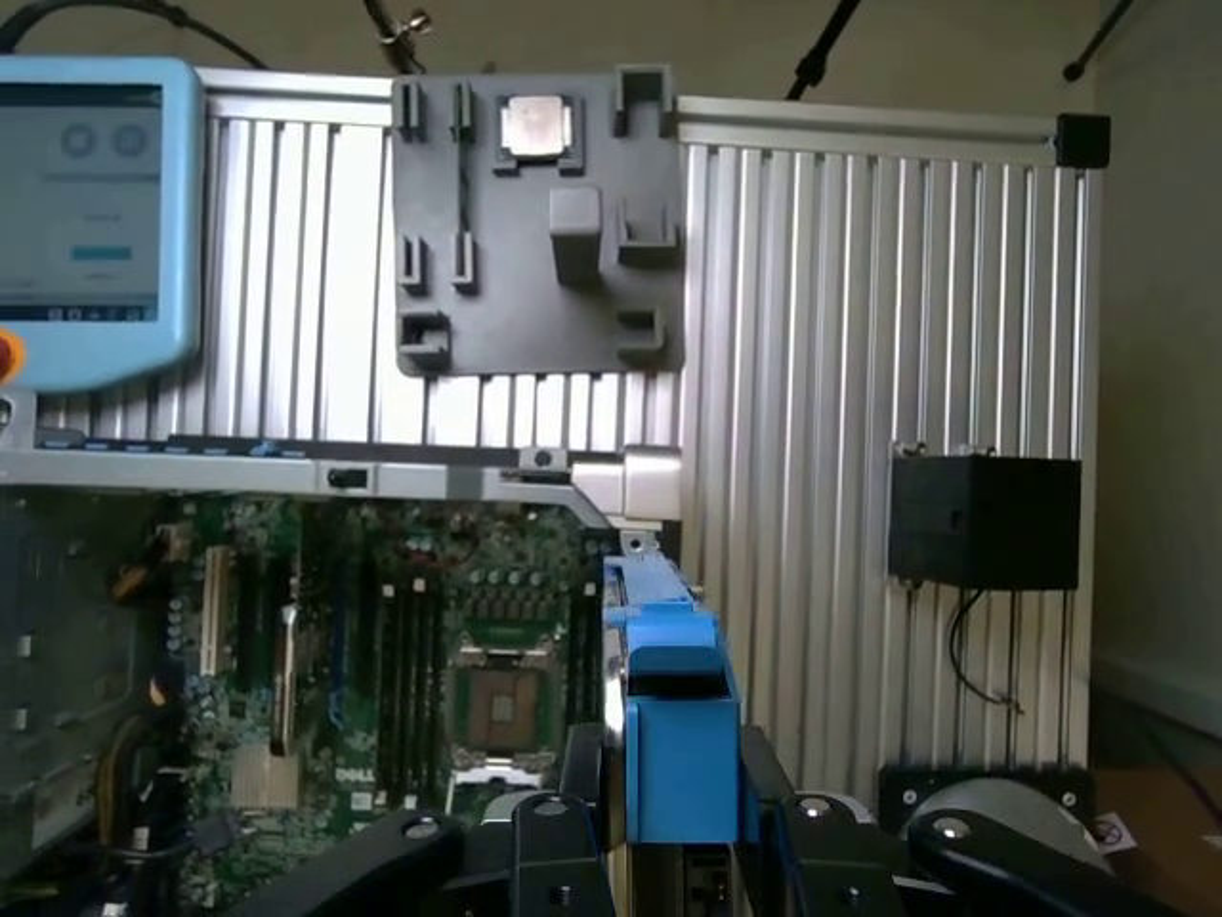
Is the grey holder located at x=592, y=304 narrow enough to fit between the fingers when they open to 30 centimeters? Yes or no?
Yes.
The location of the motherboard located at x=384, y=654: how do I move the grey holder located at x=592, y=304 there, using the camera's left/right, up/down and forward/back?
14.3 centimeters to the left; 24.7 centimeters down; 2.6 centimeters back.
